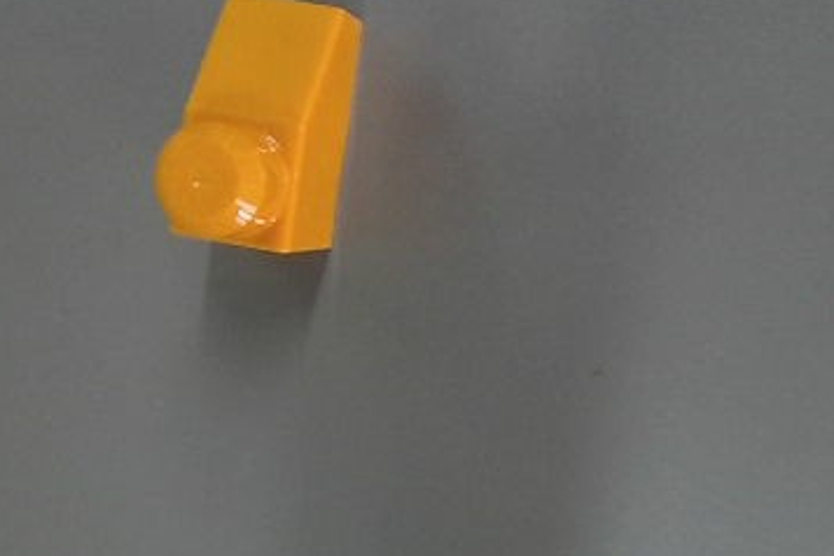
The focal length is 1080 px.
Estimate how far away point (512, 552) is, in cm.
30.3
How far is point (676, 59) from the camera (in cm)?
28.4
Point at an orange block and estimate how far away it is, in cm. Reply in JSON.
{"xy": [248, 171], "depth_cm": 25.0}
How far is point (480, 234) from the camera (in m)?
0.295
